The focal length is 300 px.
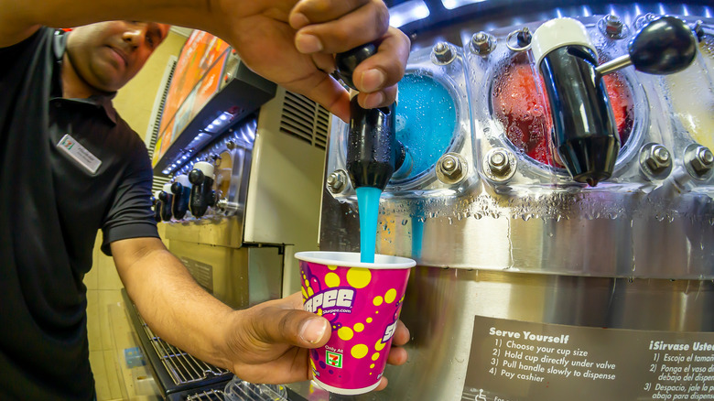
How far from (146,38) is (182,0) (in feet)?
2.38

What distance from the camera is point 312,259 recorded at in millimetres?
322

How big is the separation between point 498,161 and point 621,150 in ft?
0.45

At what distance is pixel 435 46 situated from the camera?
0.48 metres

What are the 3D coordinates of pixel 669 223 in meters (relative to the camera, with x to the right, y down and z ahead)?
(0.36, 0.03, 0.34)

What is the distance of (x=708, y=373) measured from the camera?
337 mm

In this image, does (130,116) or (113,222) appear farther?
(130,116)

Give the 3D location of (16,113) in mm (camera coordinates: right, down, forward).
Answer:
(-769, -198, 670)

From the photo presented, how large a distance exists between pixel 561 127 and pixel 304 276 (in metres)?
0.32

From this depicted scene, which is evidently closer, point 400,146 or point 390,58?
point 390,58

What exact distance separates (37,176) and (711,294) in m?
1.21

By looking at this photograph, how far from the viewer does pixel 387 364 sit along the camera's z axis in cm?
48

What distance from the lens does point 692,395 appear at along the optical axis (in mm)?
338

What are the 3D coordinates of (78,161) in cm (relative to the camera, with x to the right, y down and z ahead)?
(-71, -10, 75)

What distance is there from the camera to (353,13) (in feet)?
1.14

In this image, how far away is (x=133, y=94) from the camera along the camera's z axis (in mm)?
2277

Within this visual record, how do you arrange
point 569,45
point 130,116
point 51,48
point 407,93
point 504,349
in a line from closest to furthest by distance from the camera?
point 569,45, point 504,349, point 407,93, point 51,48, point 130,116

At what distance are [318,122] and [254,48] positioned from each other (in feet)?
1.62

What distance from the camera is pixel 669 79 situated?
1.25 feet

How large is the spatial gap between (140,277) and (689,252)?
98 centimetres

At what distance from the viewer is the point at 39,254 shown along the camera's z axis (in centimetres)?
68

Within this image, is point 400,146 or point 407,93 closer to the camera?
point 400,146

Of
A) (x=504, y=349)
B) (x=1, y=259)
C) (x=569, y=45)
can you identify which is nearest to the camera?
(x=569, y=45)
